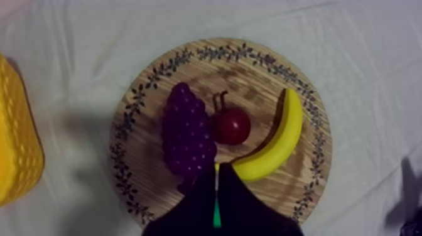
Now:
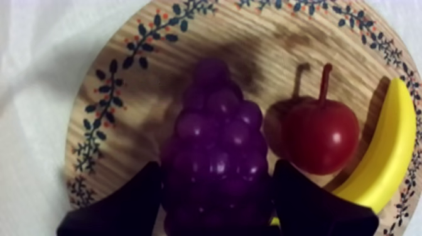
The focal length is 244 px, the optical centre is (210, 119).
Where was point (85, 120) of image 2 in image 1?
[124, 112]
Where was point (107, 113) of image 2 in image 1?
[136, 109]
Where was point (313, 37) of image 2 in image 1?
[238, 72]
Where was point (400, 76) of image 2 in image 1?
[297, 88]
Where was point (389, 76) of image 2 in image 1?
[287, 88]
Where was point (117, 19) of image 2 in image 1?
[141, 65]
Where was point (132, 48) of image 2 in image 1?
[150, 78]
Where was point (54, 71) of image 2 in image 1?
[106, 89]
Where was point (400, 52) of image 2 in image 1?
[295, 74]
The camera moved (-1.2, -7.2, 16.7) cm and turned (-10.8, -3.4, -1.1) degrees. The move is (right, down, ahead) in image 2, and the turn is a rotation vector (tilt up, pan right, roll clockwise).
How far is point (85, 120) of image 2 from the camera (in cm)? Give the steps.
Match in image 1: (124, 112)
Lens distortion: too large to triangulate
Estimated depth ≈ 14.9 cm
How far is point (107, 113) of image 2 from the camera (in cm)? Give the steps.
Match in image 1: (136, 109)
Lens distortion: too large to triangulate
Estimated depth ≈ 15.1 cm
